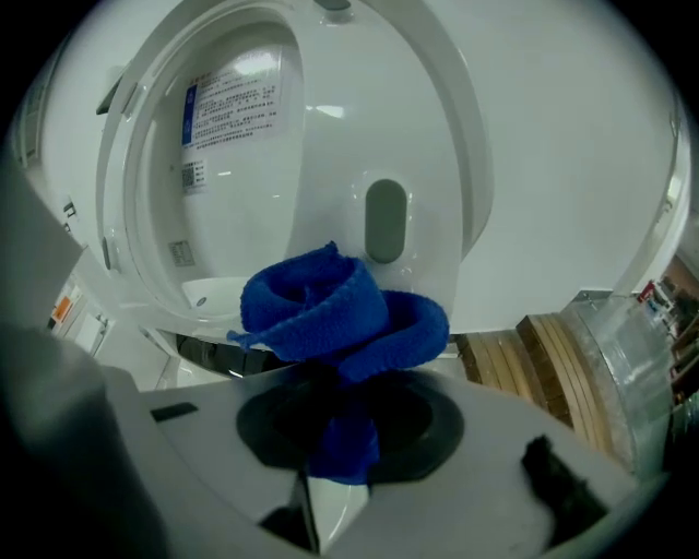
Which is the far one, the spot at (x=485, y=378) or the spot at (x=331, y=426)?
The spot at (x=485, y=378)
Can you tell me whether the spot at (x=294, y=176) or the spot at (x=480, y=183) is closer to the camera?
The spot at (x=480, y=183)
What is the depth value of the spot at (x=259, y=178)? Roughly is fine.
0.14 m
